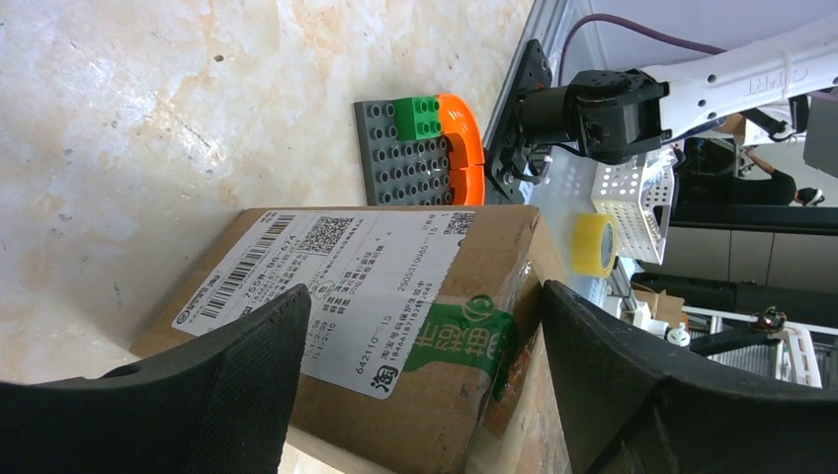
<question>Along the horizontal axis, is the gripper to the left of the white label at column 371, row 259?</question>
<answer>No.</answer>
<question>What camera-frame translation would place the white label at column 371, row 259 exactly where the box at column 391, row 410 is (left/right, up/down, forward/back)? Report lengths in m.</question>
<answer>0.012 m right, 0.041 m down, 0.047 m back.</answer>
